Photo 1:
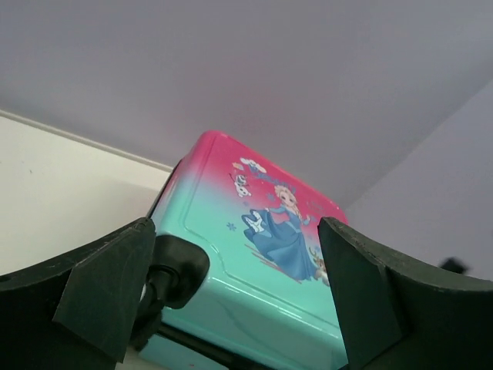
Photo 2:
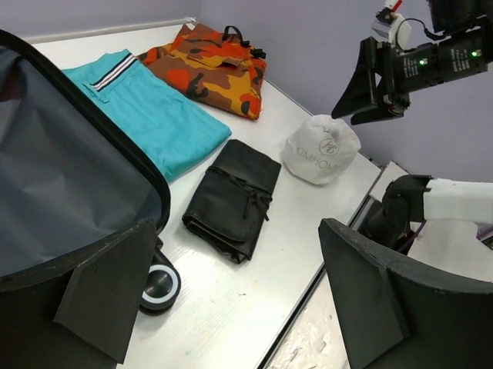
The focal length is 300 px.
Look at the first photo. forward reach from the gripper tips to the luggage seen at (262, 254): 0.11 metres
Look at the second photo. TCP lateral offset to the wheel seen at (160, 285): Left by 0.10 metres
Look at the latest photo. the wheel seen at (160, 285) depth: 0.35 metres
